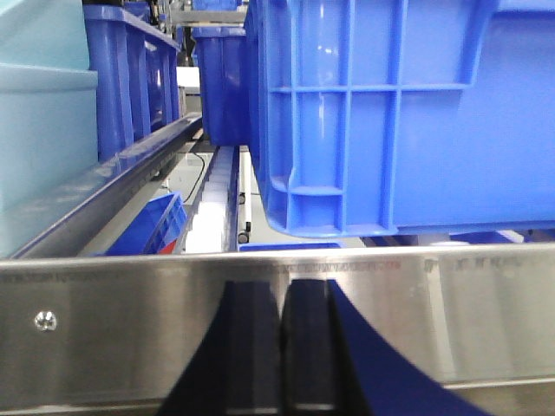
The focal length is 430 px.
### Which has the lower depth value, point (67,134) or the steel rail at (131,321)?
Going with the steel rail at (131,321).

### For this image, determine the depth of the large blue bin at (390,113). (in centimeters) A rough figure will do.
About 24 centimeters.

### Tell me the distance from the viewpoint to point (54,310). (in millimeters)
Depth: 185 millimeters.

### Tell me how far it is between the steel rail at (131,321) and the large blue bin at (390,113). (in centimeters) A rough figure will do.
Close to 17 centimeters.

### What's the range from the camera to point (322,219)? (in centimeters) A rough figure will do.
Around 25 centimeters.

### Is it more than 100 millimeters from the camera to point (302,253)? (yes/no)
yes

